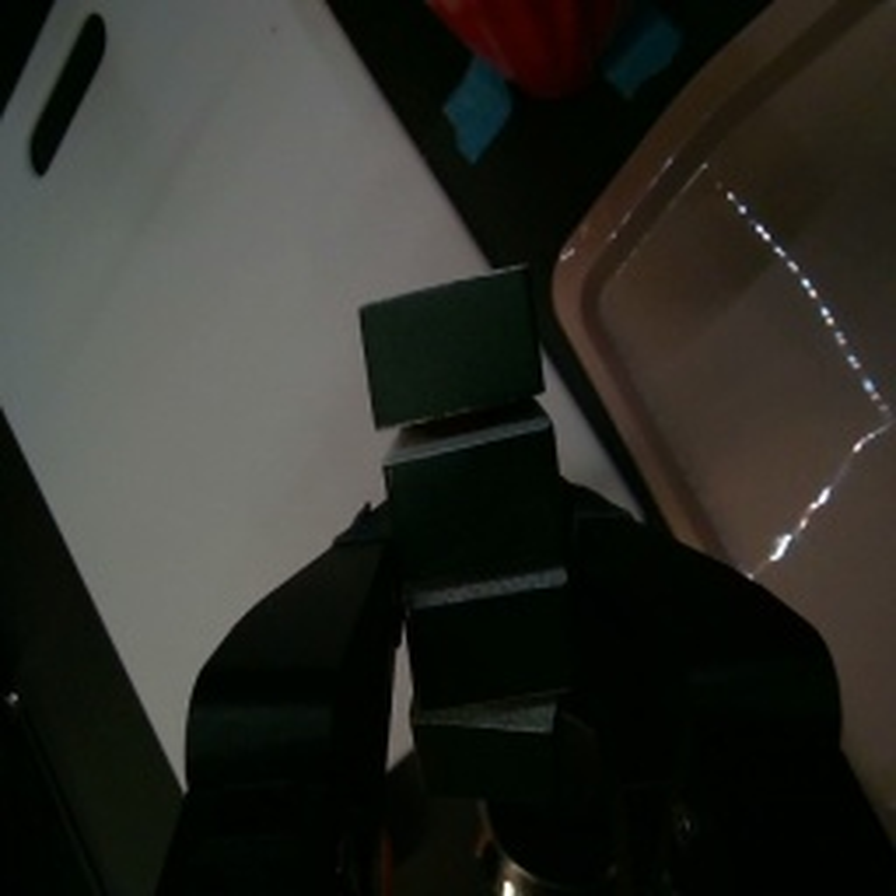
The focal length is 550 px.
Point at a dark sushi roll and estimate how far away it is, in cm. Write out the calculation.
Position in the image: (456, 362)
Edges: (366, 365), (538, 330)
Apparent size = √((538 - 366)² + (365 - 330)²) = 176 px
Actual size ≈ 3.5 cm
Depth = focal length · actual size / apparent size = 550 · 3.5 / 176 = 10.9 cm
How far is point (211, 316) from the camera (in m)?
0.29
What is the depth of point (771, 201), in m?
0.20
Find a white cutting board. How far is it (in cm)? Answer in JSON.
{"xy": [211, 355], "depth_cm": 29.6}
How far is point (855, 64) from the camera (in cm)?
19.0
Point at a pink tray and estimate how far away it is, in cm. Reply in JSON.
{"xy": [750, 320], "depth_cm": 20.6}
